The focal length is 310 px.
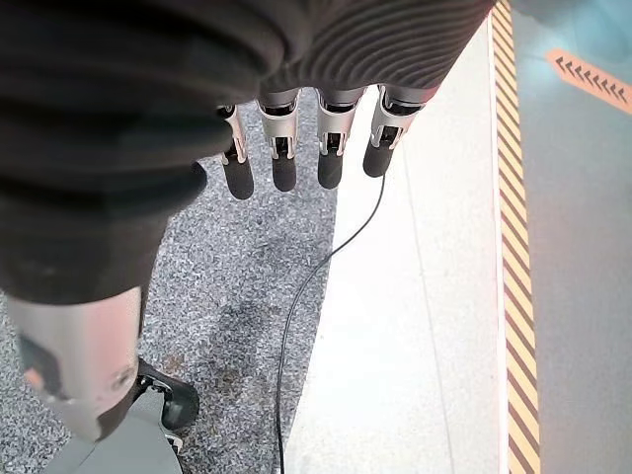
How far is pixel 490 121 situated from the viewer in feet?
2.94

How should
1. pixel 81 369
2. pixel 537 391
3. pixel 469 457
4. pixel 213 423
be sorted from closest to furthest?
pixel 81 369, pixel 213 423, pixel 469 457, pixel 537 391

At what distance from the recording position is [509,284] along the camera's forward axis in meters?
0.72

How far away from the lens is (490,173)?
0.83 metres

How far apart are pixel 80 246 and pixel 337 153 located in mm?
142

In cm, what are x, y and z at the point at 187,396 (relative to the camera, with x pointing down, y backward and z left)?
(20.3, -45.3, 16.7)

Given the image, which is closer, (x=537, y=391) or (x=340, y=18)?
(x=340, y=18)

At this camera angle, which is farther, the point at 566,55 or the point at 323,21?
the point at 566,55

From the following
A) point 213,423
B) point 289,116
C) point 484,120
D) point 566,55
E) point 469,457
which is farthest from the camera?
point 566,55

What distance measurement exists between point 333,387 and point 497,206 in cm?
61.6

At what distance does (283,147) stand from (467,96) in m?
1.00

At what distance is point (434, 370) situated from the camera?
611 mm

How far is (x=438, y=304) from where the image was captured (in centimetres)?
66.0

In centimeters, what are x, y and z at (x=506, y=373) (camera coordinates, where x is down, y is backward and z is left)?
(24.3, -65.1, -41.9)

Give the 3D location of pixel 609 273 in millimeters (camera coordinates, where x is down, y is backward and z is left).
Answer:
(45, -831, -816)

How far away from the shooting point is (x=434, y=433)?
1.882 feet

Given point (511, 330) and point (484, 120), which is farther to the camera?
point (484, 120)

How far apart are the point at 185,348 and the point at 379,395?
1.145ft

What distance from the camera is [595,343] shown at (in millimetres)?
746

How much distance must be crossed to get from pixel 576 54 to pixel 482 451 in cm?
140.8

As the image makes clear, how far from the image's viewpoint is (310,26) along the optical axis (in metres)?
0.06

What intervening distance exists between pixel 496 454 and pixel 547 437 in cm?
13.5

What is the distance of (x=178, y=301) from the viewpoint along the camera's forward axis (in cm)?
50.9
